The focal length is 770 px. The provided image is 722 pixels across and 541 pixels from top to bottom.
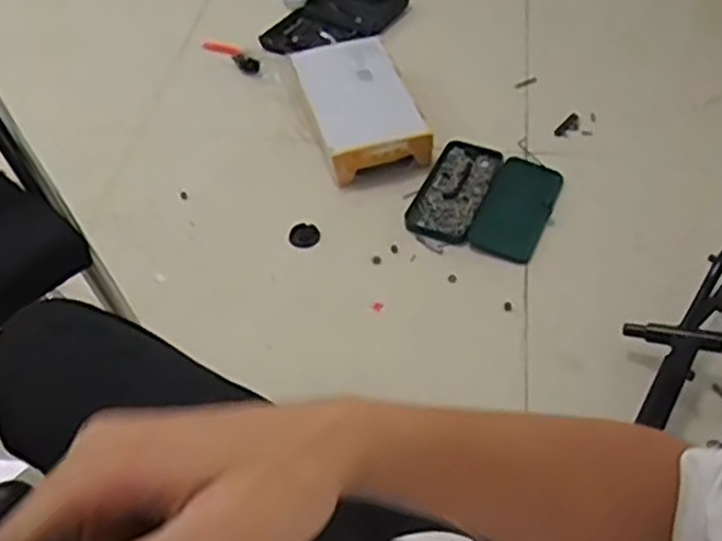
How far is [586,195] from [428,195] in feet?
1.044

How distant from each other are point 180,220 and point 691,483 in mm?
1206

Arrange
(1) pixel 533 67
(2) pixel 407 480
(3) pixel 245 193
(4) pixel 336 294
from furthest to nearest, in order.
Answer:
1. (1) pixel 533 67
2. (3) pixel 245 193
3. (4) pixel 336 294
4. (2) pixel 407 480

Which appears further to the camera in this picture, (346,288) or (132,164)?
(132,164)

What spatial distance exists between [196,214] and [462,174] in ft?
1.646

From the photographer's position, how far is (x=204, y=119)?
1602 millimetres

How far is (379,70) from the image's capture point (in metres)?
1.537

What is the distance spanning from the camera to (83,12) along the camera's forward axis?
1848mm

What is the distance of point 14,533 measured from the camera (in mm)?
240

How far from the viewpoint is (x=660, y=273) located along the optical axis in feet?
4.308

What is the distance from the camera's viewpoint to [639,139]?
1.520 m

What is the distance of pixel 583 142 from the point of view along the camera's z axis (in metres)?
1.519

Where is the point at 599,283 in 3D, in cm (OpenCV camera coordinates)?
(42.5, 2.2, 133.3)

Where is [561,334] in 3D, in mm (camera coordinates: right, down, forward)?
(329, 105, 1235)

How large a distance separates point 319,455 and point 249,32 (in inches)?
64.58

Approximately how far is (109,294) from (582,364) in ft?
2.362

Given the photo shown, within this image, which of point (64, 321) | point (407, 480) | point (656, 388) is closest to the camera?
point (407, 480)

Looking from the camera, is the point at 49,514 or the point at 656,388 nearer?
the point at 49,514

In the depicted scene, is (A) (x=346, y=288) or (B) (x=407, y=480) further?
(A) (x=346, y=288)

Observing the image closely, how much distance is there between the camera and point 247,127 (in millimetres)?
1577

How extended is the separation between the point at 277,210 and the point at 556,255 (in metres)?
0.516

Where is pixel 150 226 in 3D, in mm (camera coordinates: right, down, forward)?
(-378, -80, 1439)

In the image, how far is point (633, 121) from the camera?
152.9 cm
